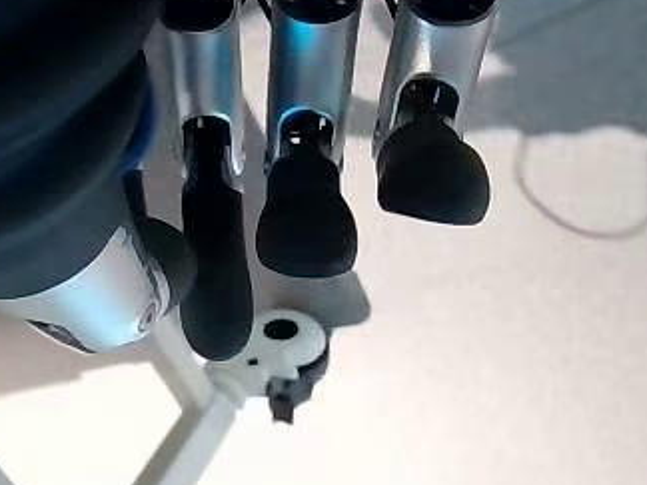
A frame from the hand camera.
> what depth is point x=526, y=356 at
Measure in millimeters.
The depth is 707mm.
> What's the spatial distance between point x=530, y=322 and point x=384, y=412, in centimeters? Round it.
I get 20cm.
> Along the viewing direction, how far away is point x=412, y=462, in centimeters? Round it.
80cm, roughly.
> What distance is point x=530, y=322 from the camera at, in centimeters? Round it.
69cm, roughly.
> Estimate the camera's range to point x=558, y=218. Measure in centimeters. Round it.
Estimated at 64cm.
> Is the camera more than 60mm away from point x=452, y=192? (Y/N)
Y
